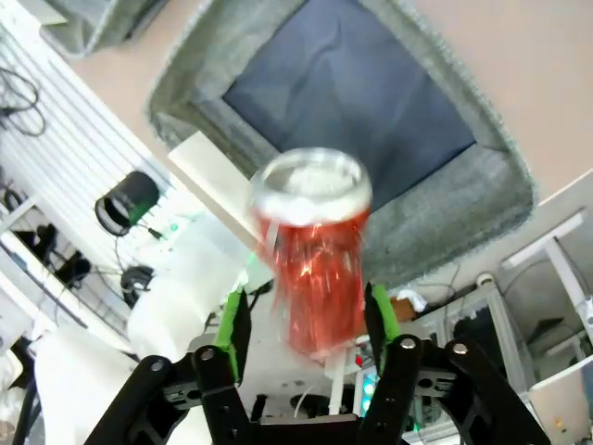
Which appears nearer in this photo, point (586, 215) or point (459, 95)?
point (459, 95)

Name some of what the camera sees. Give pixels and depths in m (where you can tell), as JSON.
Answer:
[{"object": "CAN basket", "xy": [500, 190], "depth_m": 0.266}, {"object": "red can", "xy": [310, 251]}]

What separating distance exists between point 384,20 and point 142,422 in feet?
1.04

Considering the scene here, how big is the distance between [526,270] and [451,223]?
4.666ft

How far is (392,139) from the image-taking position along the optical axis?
12.56 inches

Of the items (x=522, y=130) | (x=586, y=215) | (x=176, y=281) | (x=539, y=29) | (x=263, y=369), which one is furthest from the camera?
(x=263, y=369)

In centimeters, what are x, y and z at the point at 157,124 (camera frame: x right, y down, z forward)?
(-12.6, -9.4, 27.8)

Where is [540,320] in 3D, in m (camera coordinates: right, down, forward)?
(1.361, 0.509, 1.495)

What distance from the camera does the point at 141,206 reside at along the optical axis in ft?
1.83

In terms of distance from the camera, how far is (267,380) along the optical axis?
2280mm

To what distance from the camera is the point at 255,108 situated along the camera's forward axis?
328mm

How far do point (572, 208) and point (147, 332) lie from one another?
1.58 metres

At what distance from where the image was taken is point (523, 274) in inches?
53.51

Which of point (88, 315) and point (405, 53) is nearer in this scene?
point (405, 53)

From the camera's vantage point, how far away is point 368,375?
6.345 feet

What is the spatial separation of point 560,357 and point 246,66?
2.29 metres

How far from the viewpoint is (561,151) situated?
283mm

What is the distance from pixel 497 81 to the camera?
10.43 inches
